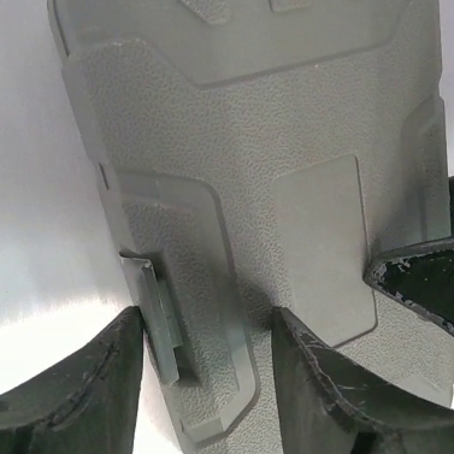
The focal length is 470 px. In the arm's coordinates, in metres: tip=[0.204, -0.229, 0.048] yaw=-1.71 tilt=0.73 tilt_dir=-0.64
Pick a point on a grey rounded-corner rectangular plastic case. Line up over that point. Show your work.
Grey rounded-corner rectangular plastic case: pixel (260, 110)
Spot straight below the gripper: (207, 320)
Offset right in the image ≈ 0.013 m
Offset up in the image ≈ 0.063 m
Image right, in the arm's axes = (cos(yaw), sin(yaw)) = (cos(-1.71), sin(-1.71)) = (-0.139, -0.990)
Image up, in the arm's axes = (-sin(yaw), cos(yaw)) = (0.990, -0.139)
Move = offset right * image right + offset up * image up = 0.013 * (-0.139, -0.990) + 0.063 * (0.990, -0.139) = (0.061, -0.022) m
New position = tip + move = (0.204, -0.229) + (0.061, -0.022) = (0.265, -0.251) m
Length of the move = sqrt(0.061^2 + (-0.022)^2) = 0.065 m
Lined up before moving (within 0.02 m)? 0.065 >= 0.02, so no
